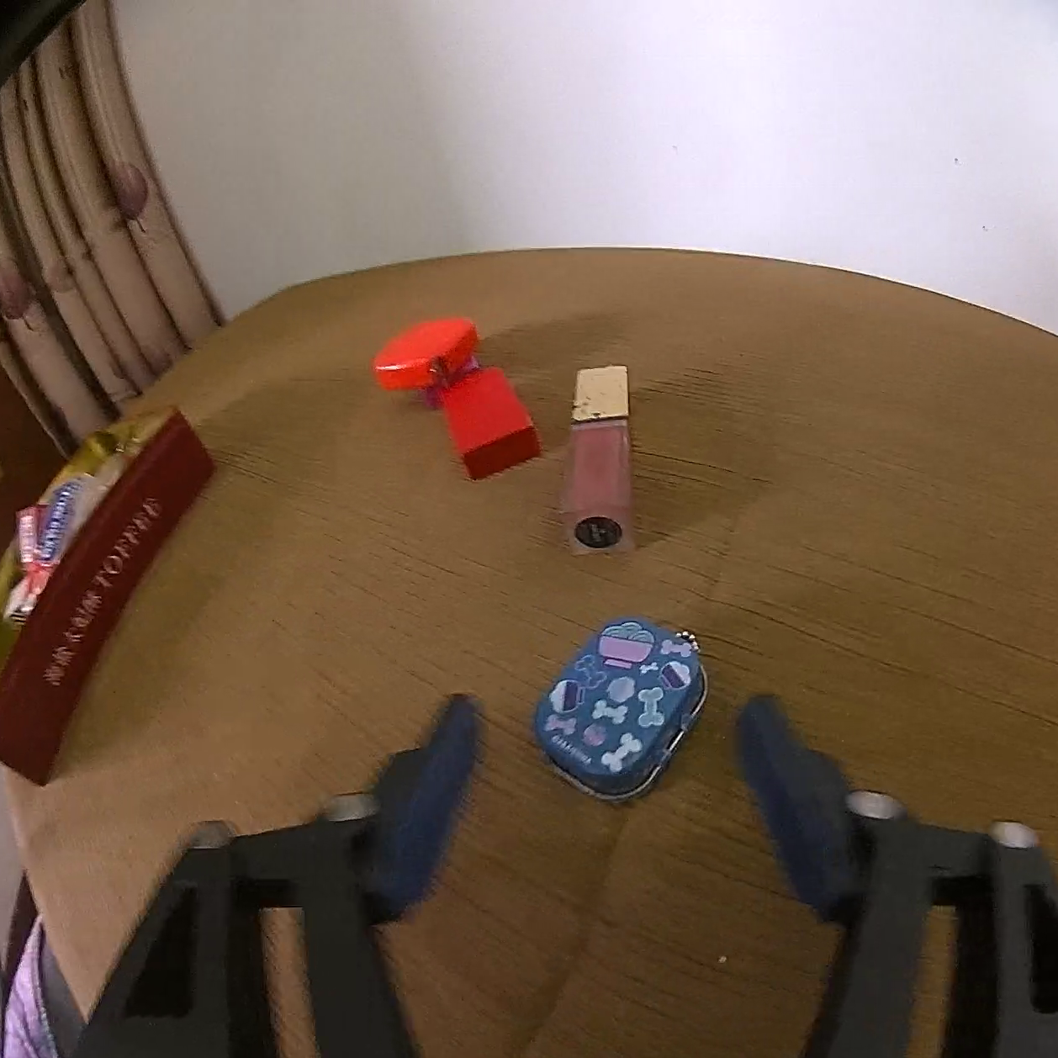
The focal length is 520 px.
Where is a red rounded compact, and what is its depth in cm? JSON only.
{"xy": [427, 354], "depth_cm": 22.1}
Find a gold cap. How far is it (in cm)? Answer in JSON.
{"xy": [602, 394], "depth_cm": 19.3}
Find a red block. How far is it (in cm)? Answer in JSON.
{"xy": [490, 425], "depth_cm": 20.2}
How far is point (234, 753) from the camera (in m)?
0.137
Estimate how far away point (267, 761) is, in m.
0.135
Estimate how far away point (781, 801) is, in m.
0.079
